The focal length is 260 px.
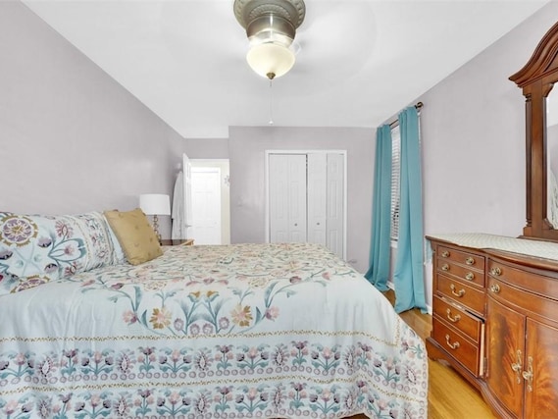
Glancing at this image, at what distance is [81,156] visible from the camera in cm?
228

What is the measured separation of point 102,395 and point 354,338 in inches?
48.4

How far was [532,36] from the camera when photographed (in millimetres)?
1664

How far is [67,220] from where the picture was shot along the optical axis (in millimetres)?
1640

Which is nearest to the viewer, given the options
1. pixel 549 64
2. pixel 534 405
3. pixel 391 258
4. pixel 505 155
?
pixel 534 405

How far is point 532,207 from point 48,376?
2.82m

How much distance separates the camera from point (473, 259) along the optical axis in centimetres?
148

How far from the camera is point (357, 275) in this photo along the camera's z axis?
4.84 feet

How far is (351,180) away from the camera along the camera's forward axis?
4293mm

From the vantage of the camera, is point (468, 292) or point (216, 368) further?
point (468, 292)

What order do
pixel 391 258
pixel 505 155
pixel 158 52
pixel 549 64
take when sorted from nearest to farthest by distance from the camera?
1. pixel 549 64
2. pixel 505 155
3. pixel 158 52
4. pixel 391 258

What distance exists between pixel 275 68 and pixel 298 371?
1.89m

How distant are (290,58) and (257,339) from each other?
1767mm

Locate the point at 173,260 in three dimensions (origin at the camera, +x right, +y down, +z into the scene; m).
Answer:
(-0.80, 0.39, 2.00)

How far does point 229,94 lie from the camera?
307cm

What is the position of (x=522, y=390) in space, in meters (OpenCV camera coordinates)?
(1.13, 0.84, 1.14)

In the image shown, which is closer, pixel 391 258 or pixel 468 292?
pixel 468 292

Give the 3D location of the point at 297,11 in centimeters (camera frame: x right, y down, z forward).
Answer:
(13, -129, 167)

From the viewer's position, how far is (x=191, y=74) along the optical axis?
8.48 ft

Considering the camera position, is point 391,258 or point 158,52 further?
point 391,258

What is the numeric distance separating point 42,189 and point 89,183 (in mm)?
472

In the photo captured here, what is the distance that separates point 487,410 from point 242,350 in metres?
1.49

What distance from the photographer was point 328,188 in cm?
435
